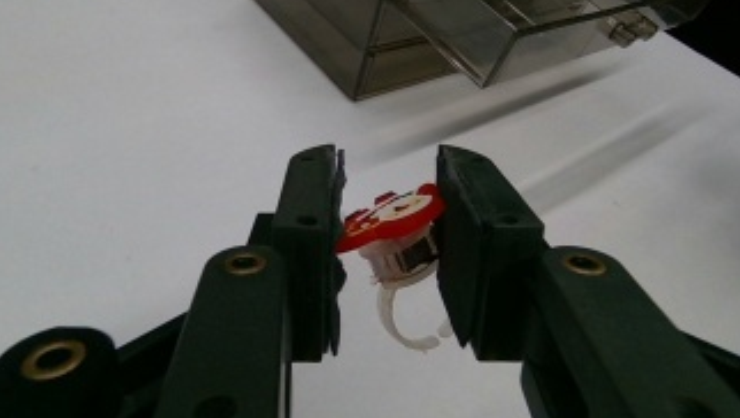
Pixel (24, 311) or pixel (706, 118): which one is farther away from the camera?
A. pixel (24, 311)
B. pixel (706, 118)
B.
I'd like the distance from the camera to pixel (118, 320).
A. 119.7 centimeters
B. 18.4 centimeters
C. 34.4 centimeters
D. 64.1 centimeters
B.
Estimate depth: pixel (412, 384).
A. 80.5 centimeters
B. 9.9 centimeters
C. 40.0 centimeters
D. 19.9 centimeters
D.
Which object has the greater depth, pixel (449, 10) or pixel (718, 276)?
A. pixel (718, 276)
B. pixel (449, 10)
A.
